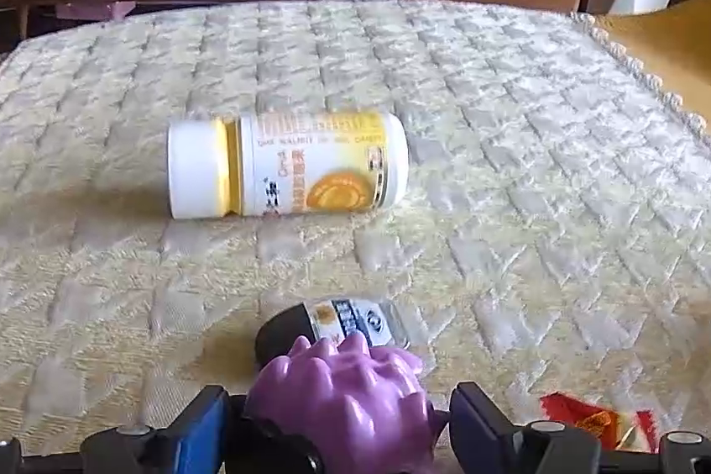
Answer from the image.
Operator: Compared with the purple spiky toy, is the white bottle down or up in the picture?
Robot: up
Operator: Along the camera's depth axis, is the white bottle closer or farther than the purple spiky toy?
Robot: farther
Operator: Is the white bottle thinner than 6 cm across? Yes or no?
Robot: yes
